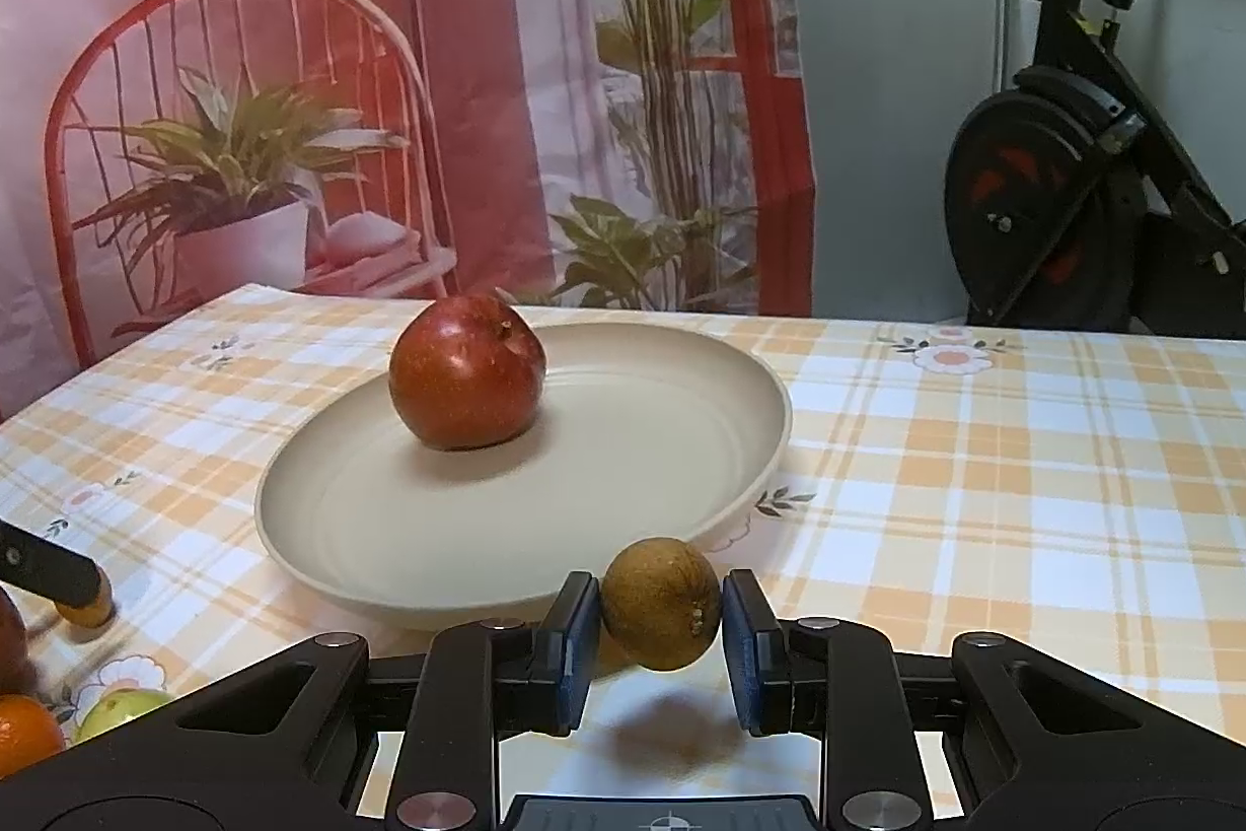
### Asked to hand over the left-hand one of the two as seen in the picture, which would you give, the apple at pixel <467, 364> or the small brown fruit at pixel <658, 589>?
the apple

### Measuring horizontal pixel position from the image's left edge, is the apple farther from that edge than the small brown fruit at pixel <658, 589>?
no

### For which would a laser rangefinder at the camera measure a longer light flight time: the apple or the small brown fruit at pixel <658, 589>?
the apple

